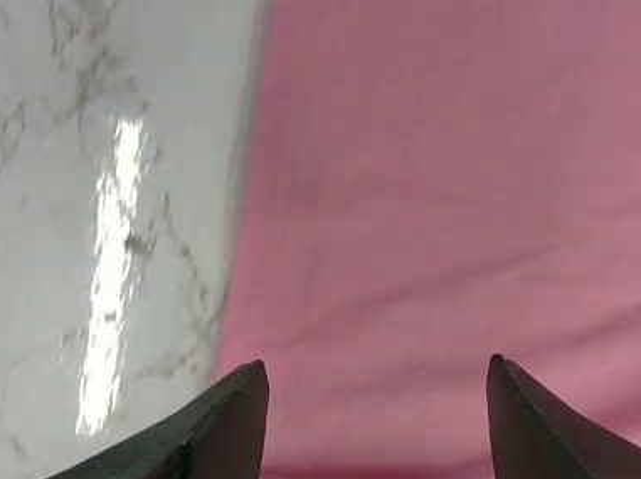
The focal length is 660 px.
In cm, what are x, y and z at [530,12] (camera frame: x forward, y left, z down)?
(23.5, -7.5, -8.0)

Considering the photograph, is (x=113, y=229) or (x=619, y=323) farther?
(x=619, y=323)

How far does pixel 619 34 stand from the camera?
9.42 inches

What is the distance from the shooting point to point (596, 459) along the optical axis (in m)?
0.08

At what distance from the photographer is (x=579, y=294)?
0.848 ft

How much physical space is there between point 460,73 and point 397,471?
0.523ft

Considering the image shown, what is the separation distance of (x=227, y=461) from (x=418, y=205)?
5.99 inches

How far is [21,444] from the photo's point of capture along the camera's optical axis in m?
0.25

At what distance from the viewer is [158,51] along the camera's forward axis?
22.6 cm

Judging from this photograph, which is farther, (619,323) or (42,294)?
(619,323)

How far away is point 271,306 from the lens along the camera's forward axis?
24.6 centimetres

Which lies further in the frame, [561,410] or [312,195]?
[312,195]

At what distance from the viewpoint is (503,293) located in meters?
0.26

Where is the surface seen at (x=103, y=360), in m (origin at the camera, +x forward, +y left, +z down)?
(0.244, 0.078, 0.044)

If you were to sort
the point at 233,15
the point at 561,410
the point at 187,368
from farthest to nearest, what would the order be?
the point at 187,368 → the point at 233,15 → the point at 561,410

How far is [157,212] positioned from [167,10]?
0.07m

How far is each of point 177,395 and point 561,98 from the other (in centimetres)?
18.1

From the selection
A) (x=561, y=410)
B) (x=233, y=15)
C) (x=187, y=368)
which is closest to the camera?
(x=561, y=410)

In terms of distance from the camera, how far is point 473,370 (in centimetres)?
26.0

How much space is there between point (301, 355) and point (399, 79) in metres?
0.11

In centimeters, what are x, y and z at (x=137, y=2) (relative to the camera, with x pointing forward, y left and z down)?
(22.2, 5.8, -7.5)

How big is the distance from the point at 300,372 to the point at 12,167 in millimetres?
122

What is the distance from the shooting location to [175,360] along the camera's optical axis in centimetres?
24.7
